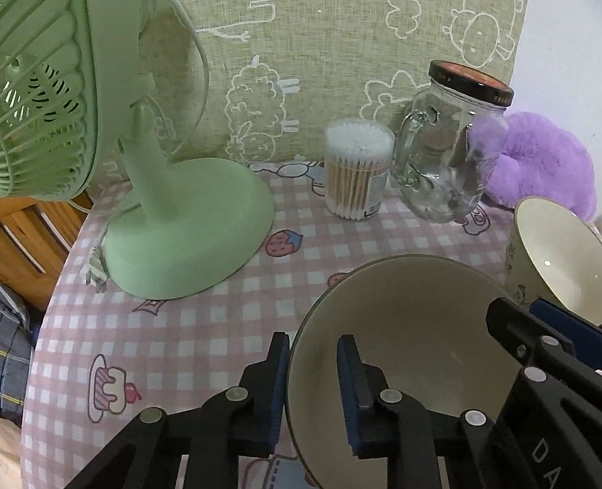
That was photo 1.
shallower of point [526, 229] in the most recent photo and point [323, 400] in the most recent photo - point [323, 400] in the most recent photo
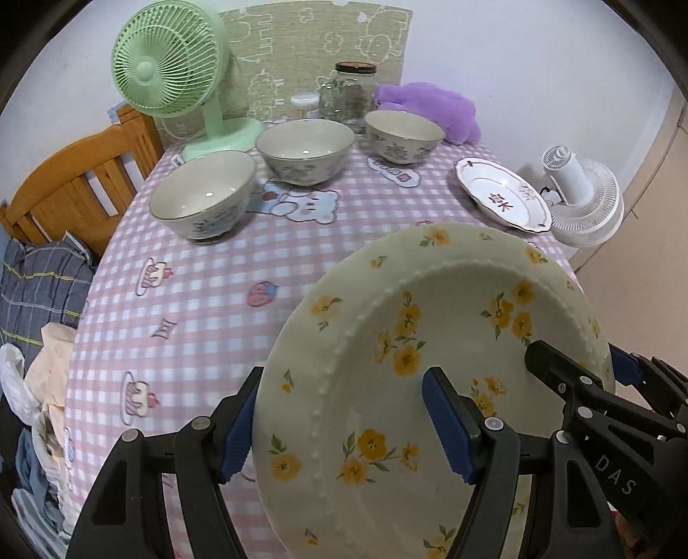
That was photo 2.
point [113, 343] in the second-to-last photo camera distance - 0.174 m
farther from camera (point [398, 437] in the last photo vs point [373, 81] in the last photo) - point [373, 81] in the last photo
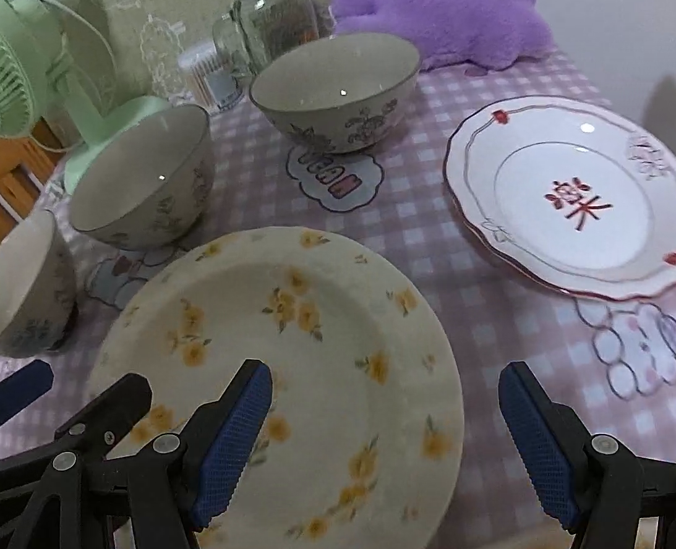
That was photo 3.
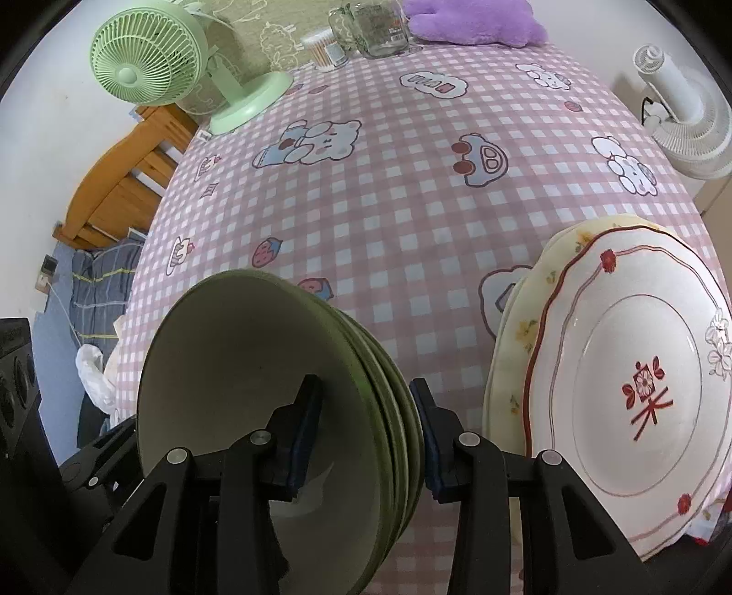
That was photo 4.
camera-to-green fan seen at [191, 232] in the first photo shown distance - 0.219 m
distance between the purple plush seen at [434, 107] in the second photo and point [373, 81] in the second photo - 0.133 m
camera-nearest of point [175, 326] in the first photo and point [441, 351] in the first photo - point [441, 351] in the first photo
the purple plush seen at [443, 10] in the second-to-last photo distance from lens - 0.288 m
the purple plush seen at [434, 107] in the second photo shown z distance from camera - 0.391 m
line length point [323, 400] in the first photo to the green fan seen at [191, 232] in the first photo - 0.168 m
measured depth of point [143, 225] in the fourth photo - 0.746 m
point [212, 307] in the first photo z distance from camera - 0.196 m
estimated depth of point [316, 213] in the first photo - 0.256 m
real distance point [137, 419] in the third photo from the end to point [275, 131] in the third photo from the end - 0.381 m
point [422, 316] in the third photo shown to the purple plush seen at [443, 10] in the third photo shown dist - 0.301 m
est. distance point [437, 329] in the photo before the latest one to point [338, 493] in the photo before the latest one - 0.086 m
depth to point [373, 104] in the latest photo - 0.256 m
